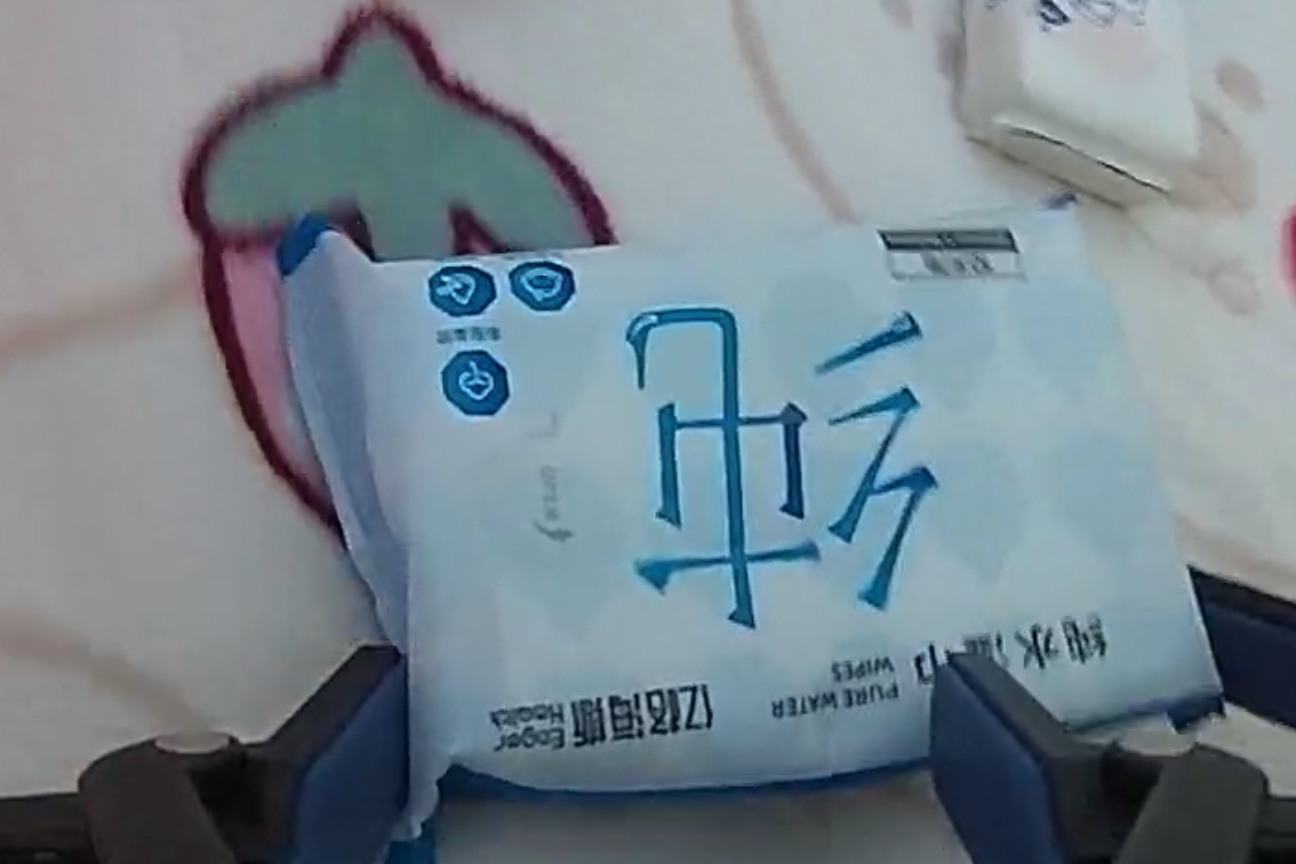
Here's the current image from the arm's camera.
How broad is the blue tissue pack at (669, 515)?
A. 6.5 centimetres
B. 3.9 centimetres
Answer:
A
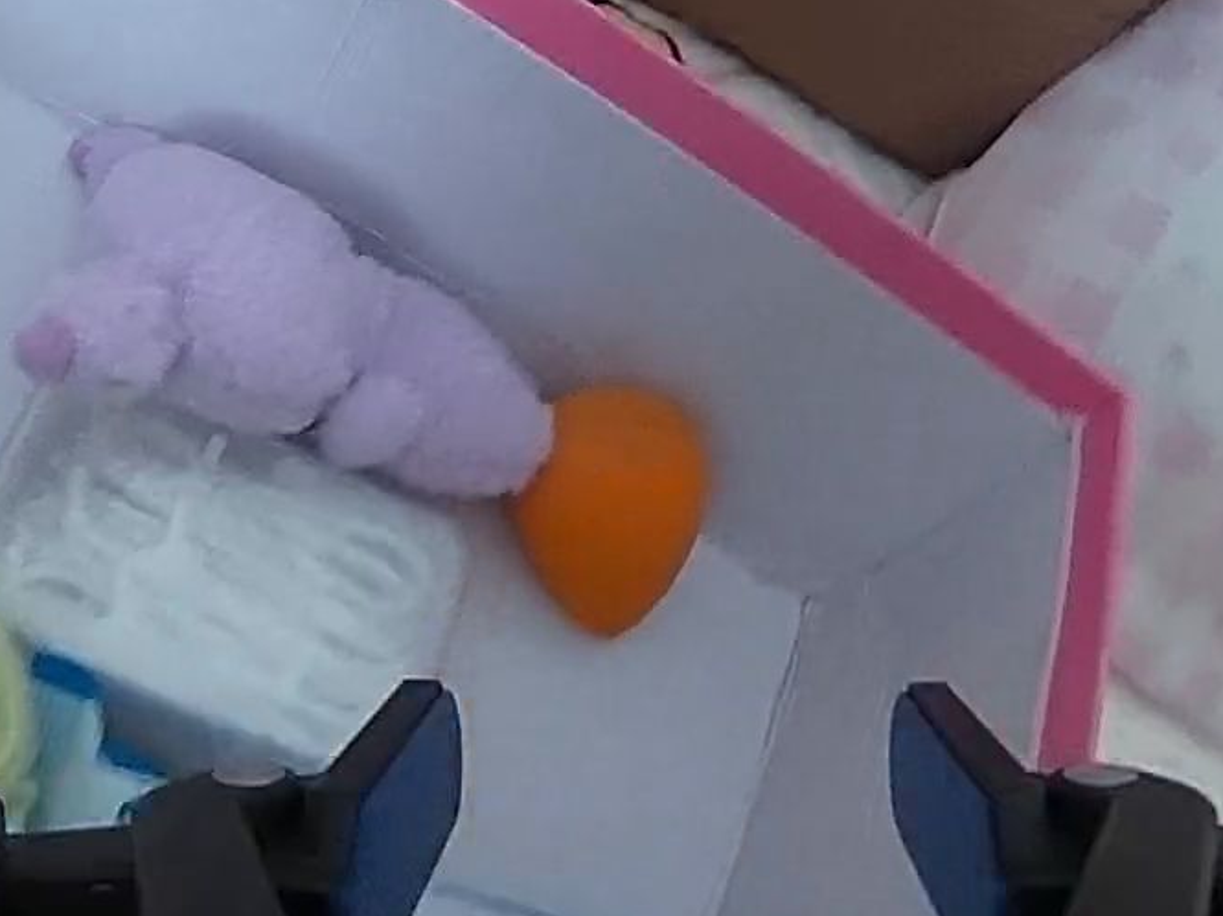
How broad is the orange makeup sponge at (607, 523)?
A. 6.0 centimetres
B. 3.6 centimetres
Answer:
B
